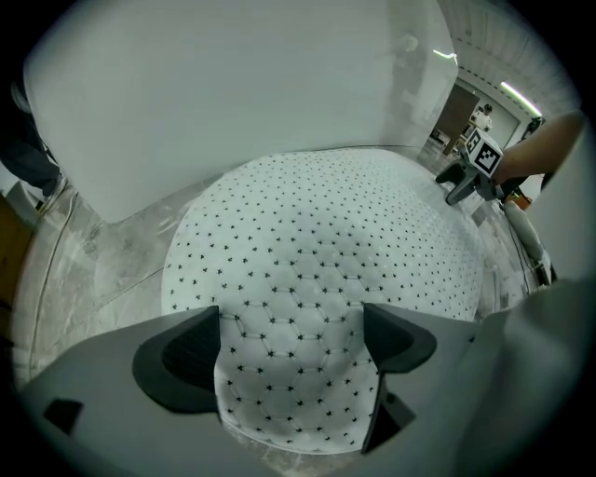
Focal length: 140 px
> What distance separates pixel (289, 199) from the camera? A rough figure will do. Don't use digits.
Sixteen centimetres.
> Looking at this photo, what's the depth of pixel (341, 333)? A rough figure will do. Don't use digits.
Nine centimetres.
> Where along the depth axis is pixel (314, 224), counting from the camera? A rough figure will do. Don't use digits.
Fifteen centimetres.
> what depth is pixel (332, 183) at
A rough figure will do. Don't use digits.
Nineteen centimetres.
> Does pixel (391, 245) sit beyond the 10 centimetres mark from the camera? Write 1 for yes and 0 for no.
1
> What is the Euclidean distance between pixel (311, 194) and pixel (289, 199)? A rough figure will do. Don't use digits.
Three centimetres.
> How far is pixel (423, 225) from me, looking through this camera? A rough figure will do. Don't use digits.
Seventeen centimetres.
